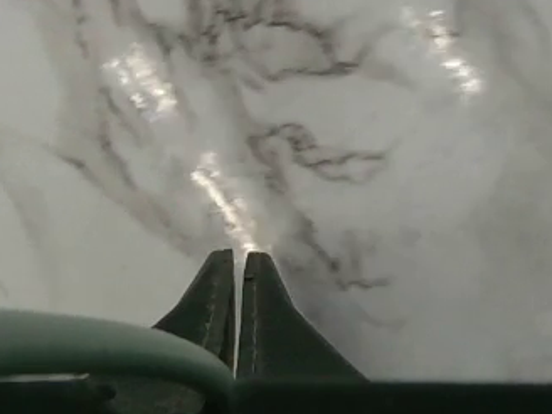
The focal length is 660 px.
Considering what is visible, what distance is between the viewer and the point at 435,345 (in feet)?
0.551

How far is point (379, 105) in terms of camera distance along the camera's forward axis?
0.167 metres

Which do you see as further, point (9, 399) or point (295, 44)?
point (295, 44)

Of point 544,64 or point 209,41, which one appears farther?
point 209,41

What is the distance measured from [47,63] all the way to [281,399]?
17.8 cm

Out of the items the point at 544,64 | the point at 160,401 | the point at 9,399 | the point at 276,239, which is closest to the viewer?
the point at 9,399

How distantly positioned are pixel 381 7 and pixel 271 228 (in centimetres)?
6.3

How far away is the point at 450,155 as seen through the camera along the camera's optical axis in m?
0.164

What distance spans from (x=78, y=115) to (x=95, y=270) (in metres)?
0.045

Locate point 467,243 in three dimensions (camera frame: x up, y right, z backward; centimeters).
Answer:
(-0.9, 4.7, -16.4)

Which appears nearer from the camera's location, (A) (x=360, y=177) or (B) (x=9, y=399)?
(B) (x=9, y=399)

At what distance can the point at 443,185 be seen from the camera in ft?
0.540

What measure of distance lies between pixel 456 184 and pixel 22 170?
4.89 inches

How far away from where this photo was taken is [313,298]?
0.574ft

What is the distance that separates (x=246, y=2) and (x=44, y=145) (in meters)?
0.073

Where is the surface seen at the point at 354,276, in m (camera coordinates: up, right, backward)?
(-0.018, 0.020, -0.172)

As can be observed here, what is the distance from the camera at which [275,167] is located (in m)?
0.175

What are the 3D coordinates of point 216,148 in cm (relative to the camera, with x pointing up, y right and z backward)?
(1.6, -1.6, -17.9)

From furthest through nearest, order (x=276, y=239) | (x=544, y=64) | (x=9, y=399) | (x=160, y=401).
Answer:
(x=276, y=239) → (x=544, y=64) → (x=160, y=401) → (x=9, y=399)

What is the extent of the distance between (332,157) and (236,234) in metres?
0.033

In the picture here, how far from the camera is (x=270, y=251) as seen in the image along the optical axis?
0.177m

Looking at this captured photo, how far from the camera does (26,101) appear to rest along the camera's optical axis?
7.61 inches

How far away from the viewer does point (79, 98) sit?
0.189m
